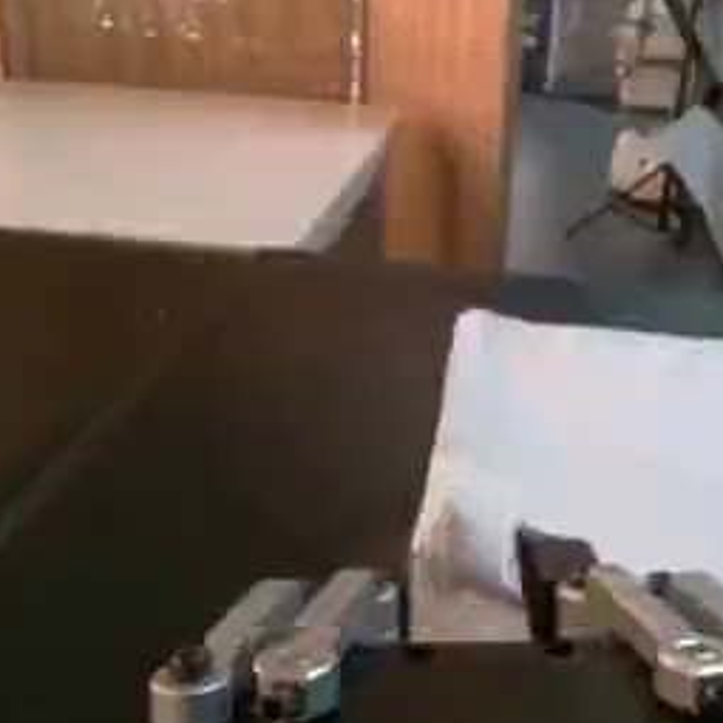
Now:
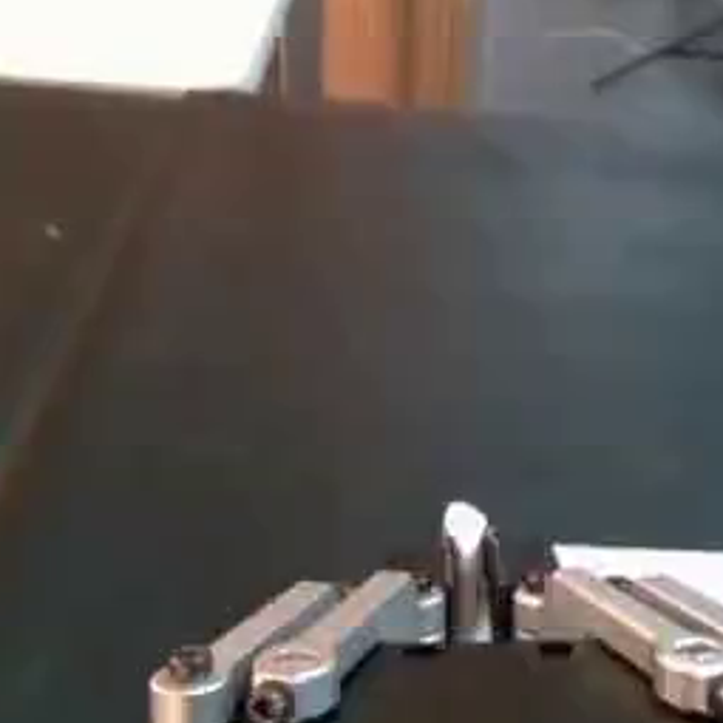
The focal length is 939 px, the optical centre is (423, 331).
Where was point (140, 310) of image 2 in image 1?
[214, 350]
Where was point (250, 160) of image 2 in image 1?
[298, 285]
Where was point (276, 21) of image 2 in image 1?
[330, 218]
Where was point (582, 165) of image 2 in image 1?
[531, 296]
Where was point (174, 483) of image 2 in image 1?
[224, 424]
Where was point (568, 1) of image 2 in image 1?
[620, 278]
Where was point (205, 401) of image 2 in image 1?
[249, 391]
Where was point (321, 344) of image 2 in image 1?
[329, 371]
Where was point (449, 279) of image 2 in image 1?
[422, 346]
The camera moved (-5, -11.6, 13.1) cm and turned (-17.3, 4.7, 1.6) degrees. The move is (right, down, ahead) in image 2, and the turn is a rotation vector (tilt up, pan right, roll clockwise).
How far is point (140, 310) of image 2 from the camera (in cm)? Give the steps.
In image 1: (214, 350)
Lens distortion: small
With the camera's turn undone = (214, 350) rotated by (17.3, -4.7, -1.6) degrees = (117, 64)
Shift in y = 64 - 310 = -246 px
Pixels from centre = 64 - 331 = -267 px
Depth = (focal length * move down - pixels from centre * move ahead) / shift = (939 * (-11.6) - (-267) * 13.1) / (-246) = (-10892.4 - (-3497.7)) / (-246) = -7394.7 / (-246) = 30.1 cm
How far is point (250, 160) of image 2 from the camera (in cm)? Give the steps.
In image 1: (298, 285)
Lens distortion: small
With the camera's turn undone = (298, 285) rotated by (17.3, -4.7, -1.6) degrees = (202, -11)
Shift in y = -11 - 160 = -171 px
Pixels from centre = -11 - 331 = -342 px
Depth = (focal length * move down - pixels from centre * move ahead) / shift = (939 * (-11.6) - (-342) * 13.1) / (-171) = (-10892.4 - (-4480.2)) / (-171) = -6412.2 / (-171) = 37.5 cm
